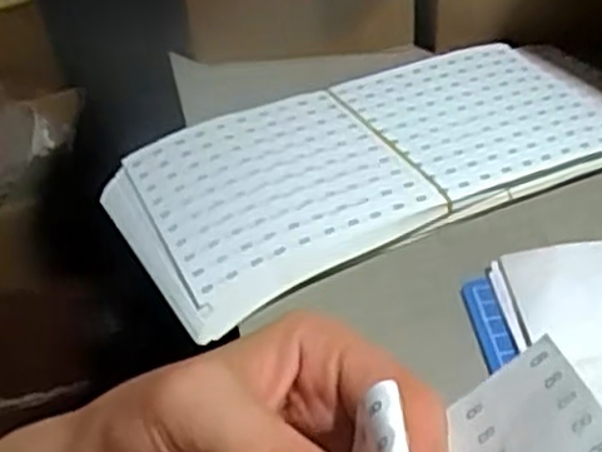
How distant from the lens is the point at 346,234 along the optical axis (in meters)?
0.379

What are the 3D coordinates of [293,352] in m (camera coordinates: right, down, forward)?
(-0.002, 0.037, 0.250)

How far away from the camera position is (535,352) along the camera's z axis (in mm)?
229

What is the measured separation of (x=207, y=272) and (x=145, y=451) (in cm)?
15.4

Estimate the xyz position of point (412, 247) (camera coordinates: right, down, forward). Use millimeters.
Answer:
(51, 10, 390)

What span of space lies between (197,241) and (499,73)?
7.82 inches

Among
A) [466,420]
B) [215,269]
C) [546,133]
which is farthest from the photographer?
[546,133]

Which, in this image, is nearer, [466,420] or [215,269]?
[466,420]

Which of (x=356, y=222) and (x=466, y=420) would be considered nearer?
(x=466, y=420)

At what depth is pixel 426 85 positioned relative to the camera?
1.524ft

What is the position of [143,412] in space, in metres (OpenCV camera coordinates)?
(-0.042, 0.050, 0.232)

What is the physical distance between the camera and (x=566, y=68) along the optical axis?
1.607 feet

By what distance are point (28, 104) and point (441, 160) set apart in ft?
2.789

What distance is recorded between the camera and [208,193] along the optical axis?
425 millimetres

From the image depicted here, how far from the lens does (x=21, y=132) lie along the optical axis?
1.172m

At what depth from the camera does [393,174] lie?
40.9 centimetres

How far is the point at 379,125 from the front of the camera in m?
0.446

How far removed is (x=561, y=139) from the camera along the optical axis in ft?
1.353

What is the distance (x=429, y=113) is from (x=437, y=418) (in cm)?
24.8

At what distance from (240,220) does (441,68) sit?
0.157 meters

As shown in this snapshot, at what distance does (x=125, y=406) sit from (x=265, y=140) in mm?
232

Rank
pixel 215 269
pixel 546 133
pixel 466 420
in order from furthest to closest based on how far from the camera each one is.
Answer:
pixel 546 133, pixel 215 269, pixel 466 420
